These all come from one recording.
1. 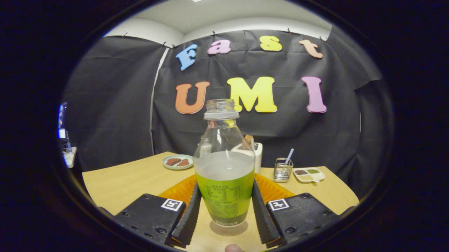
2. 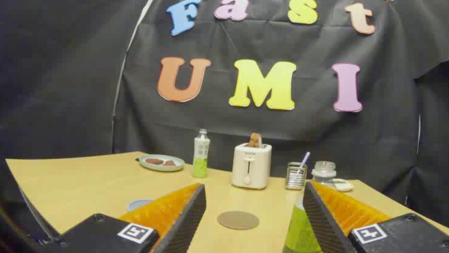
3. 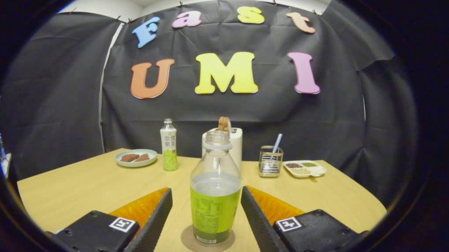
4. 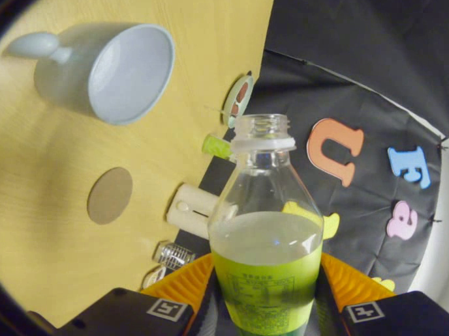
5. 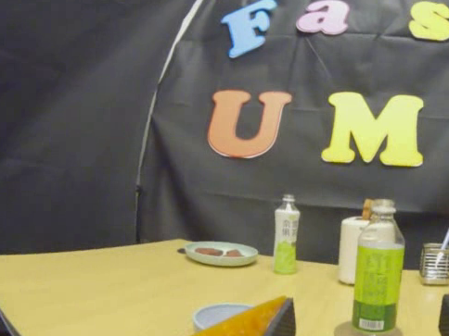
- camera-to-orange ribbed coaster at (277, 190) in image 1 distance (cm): 8.8
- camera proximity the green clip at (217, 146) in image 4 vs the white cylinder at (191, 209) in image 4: white cylinder
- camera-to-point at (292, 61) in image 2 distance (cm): 95.3
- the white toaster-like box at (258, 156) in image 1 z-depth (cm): 41.9
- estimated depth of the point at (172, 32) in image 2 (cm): 116.2
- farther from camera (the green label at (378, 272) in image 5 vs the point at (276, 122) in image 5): point at (276, 122) in image 5
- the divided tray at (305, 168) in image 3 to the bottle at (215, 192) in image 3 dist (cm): 50.1
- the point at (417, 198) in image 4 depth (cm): 81.4
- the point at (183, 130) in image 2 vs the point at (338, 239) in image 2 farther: point at (183, 130) in image 2
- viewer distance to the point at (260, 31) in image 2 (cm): 100.7
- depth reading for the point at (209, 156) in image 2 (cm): 102.0
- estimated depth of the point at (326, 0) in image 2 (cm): 89.8
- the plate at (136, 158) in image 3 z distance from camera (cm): 56.2
